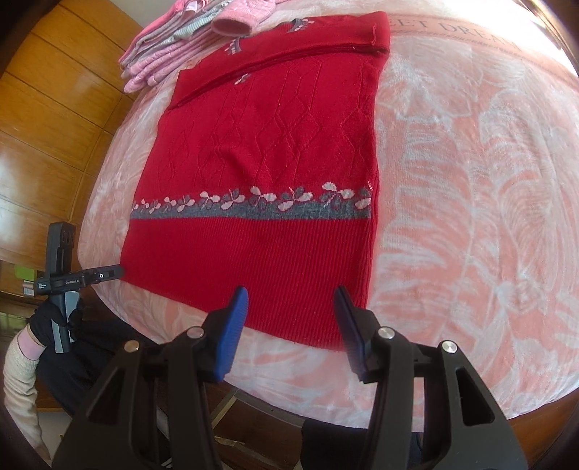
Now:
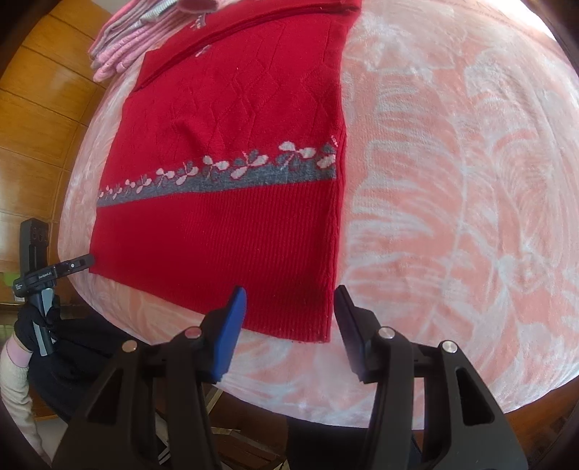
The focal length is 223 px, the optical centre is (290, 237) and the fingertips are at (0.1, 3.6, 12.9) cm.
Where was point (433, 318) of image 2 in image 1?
[442, 333]
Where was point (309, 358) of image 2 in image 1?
[339, 364]
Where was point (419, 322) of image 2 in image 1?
[431, 336]
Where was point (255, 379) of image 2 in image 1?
[290, 384]
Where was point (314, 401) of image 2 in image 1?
[341, 403]
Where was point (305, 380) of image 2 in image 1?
[334, 384]
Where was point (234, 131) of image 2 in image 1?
[280, 167]
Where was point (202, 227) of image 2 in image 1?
[248, 250]
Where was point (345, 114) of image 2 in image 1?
[378, 160]
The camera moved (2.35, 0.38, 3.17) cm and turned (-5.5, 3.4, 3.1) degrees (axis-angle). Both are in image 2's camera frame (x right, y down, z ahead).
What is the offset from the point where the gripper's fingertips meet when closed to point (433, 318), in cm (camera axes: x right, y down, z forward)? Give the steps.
Same point in image 1: (442, 333)
Lens distortion: too large to triangulate
Estimated depth: about 11.4 cm
Right of the camera: about 9.1 cm
Down from the camera: about 5.2 cm
From the fingertips = (right, down, depth) - fingertips = (9.1, 5.2, 11.4) - (0.1, 3.6, 12.9) = (9.0, 1.6, -1.5) cm
Between the fingers? no
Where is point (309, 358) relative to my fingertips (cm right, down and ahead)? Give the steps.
Same point in image 1: (339, 364)
Lens distortion: too large to triangulate
Estimated depth: about 13.4 cm
Right of the camera: about 1.3 cm
Down from the camera: about 8.2 cm
From the fingertips = (right, down, depth) - fingertips = (1.3, 8.2, 13.4) - (0.1, 3.6, 12.9) = (1.2, 4.6, 0.5) cm
Between the fingers? no
